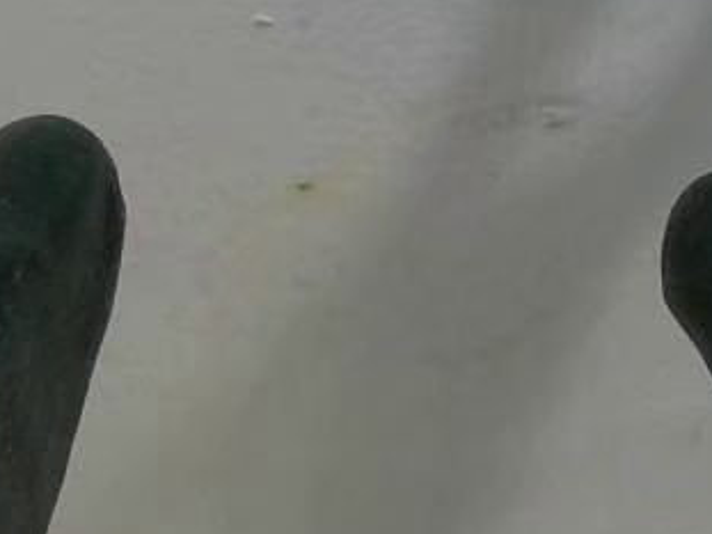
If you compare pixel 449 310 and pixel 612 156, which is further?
pixel 449 310

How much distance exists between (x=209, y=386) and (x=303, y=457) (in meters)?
0.05

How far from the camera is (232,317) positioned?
318 millimetres

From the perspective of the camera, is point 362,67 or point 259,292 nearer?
point 362,67

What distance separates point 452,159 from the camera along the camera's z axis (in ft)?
0.88

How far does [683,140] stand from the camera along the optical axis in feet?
0.86

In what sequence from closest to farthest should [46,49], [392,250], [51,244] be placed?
[51,244] → [46,49] → [392,250]

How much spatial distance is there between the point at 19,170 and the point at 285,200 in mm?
195

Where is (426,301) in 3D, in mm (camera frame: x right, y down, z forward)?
(23, 11, 310)

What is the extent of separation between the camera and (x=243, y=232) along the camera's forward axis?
29.1 cm

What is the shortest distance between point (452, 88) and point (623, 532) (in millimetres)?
233

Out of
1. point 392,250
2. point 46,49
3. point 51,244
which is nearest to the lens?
point 51,244

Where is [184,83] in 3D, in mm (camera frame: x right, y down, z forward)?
(-47, -51, 252)

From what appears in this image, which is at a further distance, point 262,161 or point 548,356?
point 548,356

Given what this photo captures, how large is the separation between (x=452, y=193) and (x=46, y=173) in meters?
0.20

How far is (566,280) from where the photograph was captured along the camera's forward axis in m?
0.30

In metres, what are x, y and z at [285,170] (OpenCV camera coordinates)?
(-0.021, -0.029, 0.273)

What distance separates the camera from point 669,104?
9.93 inches

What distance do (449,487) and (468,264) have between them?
0.402 feet

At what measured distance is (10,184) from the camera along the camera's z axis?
8.4cm

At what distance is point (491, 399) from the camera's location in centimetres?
34.4

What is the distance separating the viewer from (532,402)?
0.34 meters
